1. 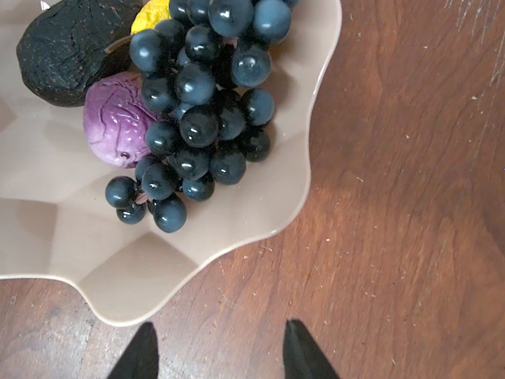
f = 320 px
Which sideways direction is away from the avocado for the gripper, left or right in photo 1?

Right

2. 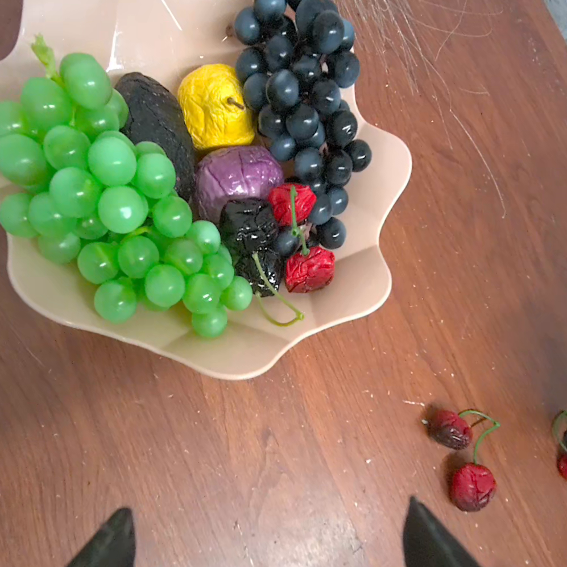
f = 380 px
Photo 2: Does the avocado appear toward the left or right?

Left

